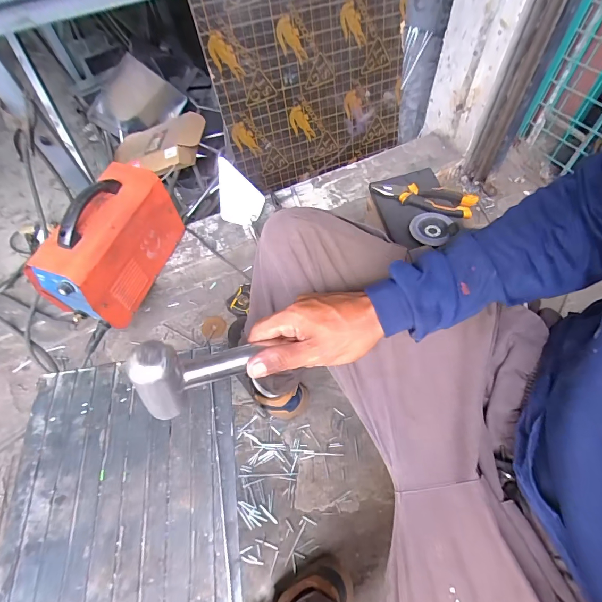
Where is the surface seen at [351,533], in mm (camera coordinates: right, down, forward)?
(99, 453, 677)

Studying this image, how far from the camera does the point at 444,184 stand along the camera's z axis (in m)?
1.115

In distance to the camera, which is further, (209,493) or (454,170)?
(454,170)

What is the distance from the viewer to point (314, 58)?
90.6cm

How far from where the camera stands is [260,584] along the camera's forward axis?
64.9 cm

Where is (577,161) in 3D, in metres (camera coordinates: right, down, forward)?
(0.761, -0.382, 0.955)

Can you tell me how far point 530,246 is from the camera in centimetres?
30.0

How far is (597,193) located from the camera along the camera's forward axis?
273mm

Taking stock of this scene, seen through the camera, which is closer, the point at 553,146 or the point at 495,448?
the point at 495,448

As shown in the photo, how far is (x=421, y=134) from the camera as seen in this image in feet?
3.840

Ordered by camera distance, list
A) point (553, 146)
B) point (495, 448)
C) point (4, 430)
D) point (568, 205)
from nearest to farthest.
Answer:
1. point (568, 205)
2. point (495, 448)
3. point (4, 430)
4. point (553, 146)

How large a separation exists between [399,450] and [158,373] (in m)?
0.244

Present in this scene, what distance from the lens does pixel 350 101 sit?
1.033 meters

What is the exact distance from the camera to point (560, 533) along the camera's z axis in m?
0.283

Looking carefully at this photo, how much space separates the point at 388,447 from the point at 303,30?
0.953m

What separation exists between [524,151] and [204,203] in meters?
1.069

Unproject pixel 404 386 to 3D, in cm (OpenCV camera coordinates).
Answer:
(10.9, 9.0, 36.4)

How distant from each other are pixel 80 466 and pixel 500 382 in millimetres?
477

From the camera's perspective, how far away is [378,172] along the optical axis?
1061mm

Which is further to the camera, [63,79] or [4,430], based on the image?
[63,79]

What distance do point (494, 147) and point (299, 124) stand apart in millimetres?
565

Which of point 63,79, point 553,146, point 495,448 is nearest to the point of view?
point 495,448

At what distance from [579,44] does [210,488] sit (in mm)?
1212
